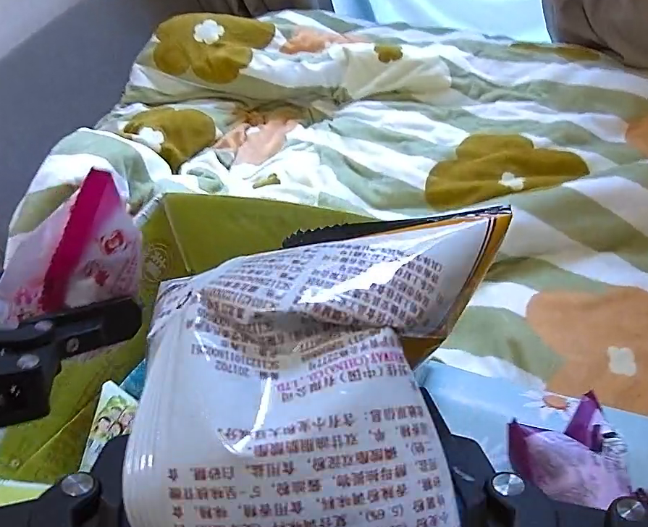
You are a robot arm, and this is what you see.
- the white chip bag at (295, 427) depth estimate: 3 inches
- green-striped flowered duvet pixel: (542, 167)
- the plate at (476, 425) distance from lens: Not in view
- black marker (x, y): Not in view
